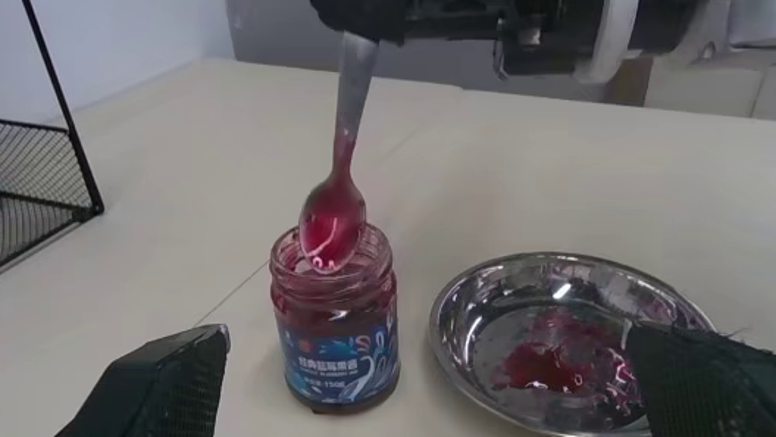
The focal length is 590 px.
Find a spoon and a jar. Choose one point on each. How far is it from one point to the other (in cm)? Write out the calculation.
Spoon: pixel (332, 218), depth ≈ 24.4 cm
Jar: pixel (337, 318), depth ≈ 24.4 cm
Difference across the image ≈ 4.2 cm
Depth difference = 24.4 − 24.4 = 0.0 cm
Straight-line distance = √(difference across the image² + depth difference²) = √(4.2² + 0.0²) = 4.2 cm
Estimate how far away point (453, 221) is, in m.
0.425
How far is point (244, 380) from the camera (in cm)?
30.5
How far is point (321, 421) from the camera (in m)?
0.280
